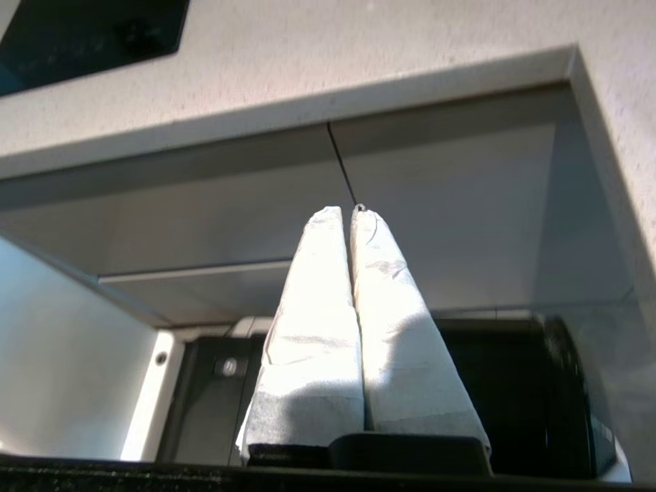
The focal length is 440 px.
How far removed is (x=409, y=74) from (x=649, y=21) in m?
0.182

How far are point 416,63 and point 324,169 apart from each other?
0.169 m

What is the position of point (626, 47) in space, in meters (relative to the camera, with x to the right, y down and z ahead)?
(0.228, -0.152, 0.348)

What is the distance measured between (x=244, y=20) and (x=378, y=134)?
19.8 centimetres

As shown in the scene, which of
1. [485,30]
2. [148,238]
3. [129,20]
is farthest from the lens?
[148,238]

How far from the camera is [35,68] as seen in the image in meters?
0.559

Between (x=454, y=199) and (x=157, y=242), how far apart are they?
0.469 m

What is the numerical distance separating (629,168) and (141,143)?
0.440 m

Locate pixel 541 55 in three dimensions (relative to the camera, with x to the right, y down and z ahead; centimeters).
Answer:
(17.4, -15.6, 36.9)

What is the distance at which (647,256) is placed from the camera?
0.935 ft

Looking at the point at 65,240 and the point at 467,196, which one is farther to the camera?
the point at 65,240

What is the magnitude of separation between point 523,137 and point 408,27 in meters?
0.156

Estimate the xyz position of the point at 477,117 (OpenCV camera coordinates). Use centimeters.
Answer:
(14.2, -12.2, 42.8)

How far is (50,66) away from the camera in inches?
21.59

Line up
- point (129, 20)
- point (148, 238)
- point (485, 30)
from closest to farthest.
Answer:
point (485, 30), point (129, 20), point (148, 238)

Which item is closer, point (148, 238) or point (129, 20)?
point (129, 20)

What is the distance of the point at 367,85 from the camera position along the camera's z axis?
0.397 m

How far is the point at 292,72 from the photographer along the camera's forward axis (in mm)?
426

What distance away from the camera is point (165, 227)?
66.4 centimetres

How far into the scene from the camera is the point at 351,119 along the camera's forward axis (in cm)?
44.1

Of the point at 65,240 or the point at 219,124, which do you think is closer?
the point at 219,124

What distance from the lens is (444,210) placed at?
594 mm

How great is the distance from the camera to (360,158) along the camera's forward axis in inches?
19.66
